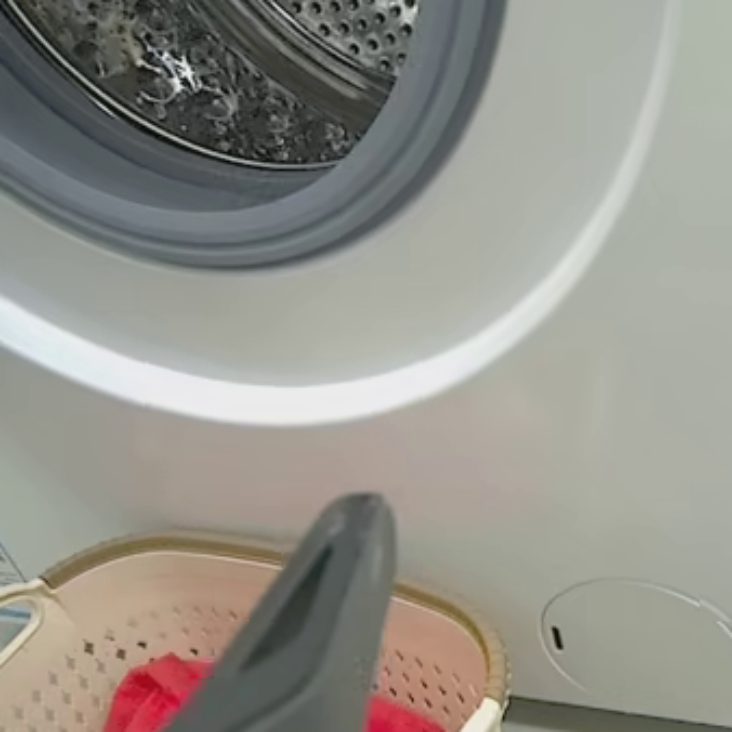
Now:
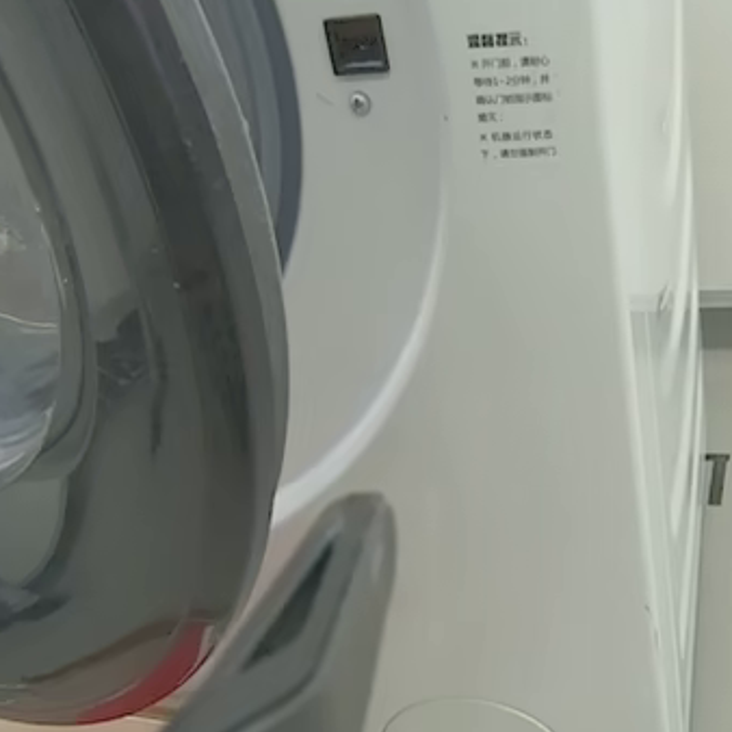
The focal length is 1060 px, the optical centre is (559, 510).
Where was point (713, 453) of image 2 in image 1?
out of view
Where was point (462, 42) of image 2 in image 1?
out of view
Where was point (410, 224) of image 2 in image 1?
[629, 46]
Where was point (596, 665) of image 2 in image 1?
out of view
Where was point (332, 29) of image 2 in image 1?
out of view
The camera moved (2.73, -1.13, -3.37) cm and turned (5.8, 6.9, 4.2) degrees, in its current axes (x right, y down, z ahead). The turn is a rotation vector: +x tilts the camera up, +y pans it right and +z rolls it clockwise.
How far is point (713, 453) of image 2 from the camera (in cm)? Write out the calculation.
Same point in image 1: out of view, so can't triangulate
Depth ≈ 97.9 cm
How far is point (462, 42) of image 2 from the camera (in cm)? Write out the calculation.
Same point in image 1: out of view, so can't triangulate
Depth ≈ 37.1 cm
